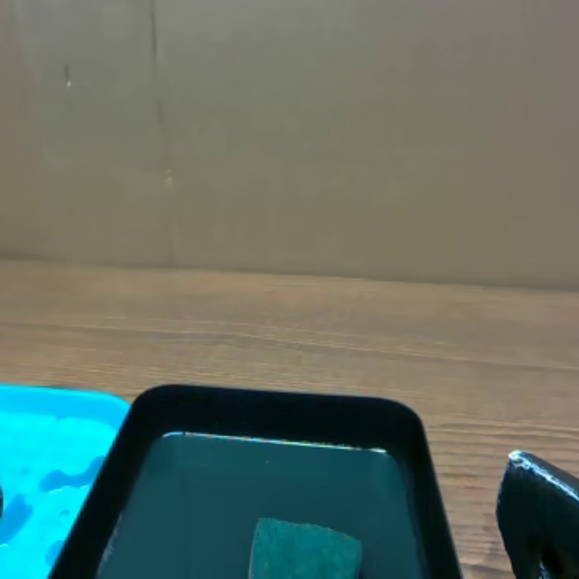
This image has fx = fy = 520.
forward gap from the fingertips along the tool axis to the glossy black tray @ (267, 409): 22.0 centimetres
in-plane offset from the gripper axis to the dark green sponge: 2.8 centimetres right, then 15.3 centimetres down
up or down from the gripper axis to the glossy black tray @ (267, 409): down
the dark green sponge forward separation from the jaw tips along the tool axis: 11.0 centimetres
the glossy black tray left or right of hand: right
